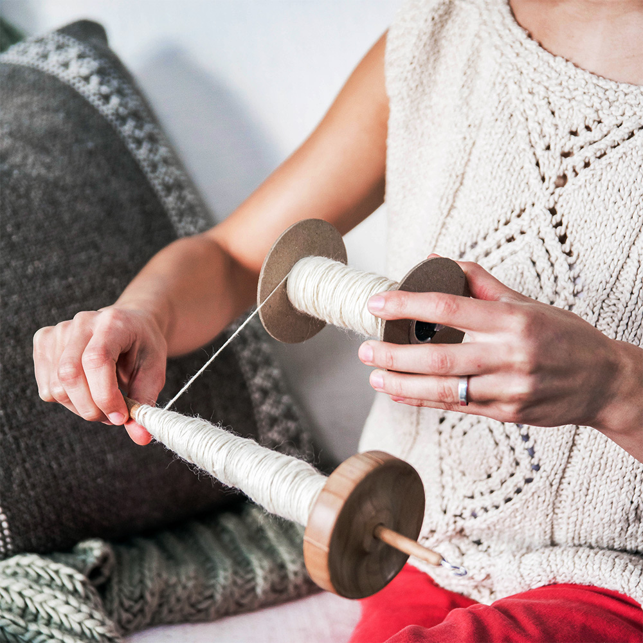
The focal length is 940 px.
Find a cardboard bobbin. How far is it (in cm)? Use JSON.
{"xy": [335, 249], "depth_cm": 59.1}
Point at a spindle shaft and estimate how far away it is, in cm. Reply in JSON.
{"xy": [406, 545], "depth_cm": 43.9}
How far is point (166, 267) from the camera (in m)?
0.69
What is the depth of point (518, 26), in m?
0.62
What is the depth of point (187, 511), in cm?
76.9
